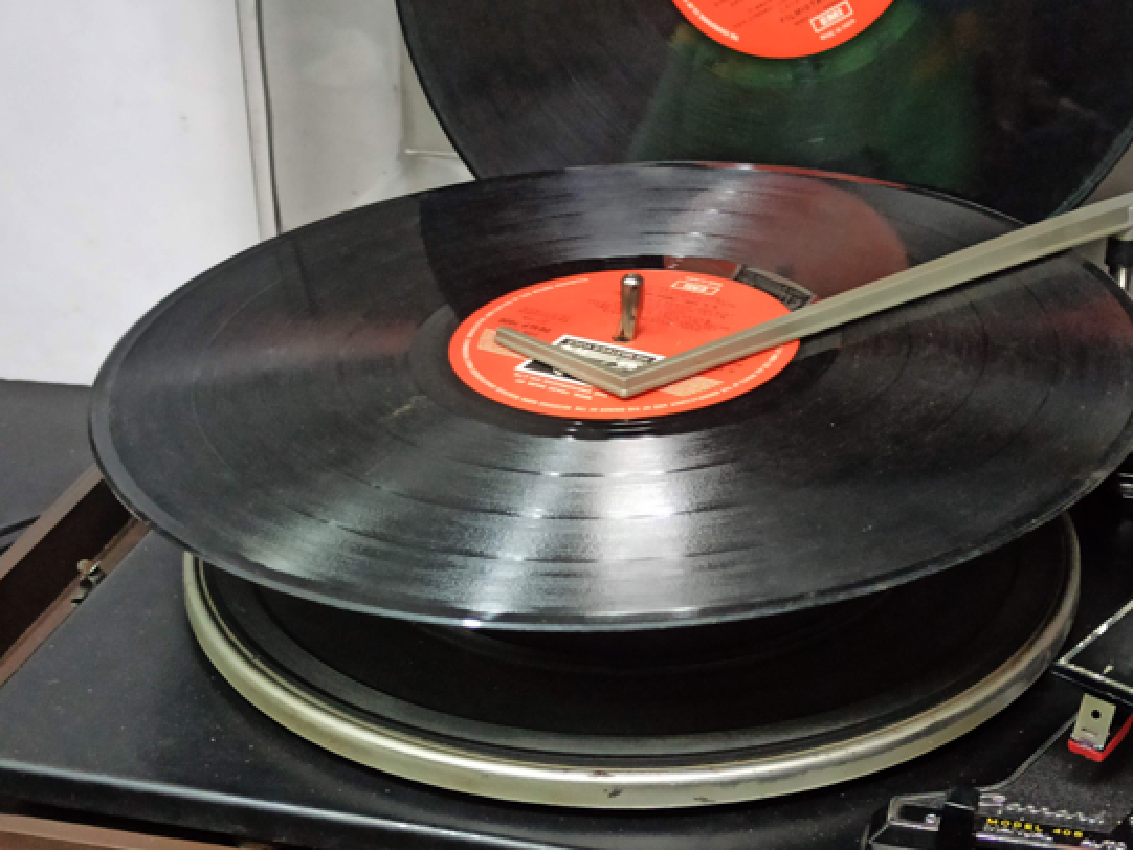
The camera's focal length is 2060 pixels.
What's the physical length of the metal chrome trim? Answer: The longest side of the metal chrome trim is approximately 0.22 meters.
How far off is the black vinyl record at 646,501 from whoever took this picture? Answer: The black vinyl record at 646,501 sits 0.56 meters from the camera.
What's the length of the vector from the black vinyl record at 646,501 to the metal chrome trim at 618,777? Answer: The direct distance between the black vinyl record at 646,501 and the metal chrome trim at 618,777 works out to 0.07 meters.
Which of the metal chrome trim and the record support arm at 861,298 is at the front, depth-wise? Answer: Checking the metal chrome trim against the record support arm at 861,298, the one with less depth is the metal chrome trim.
